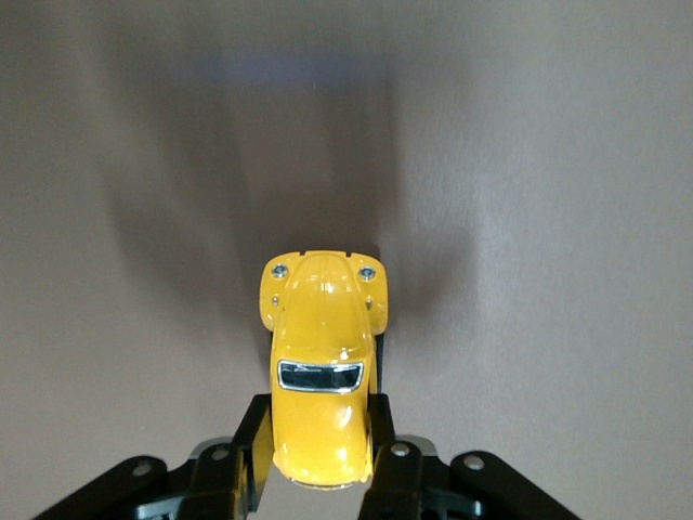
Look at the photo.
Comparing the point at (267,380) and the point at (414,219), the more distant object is the point at (267,380).
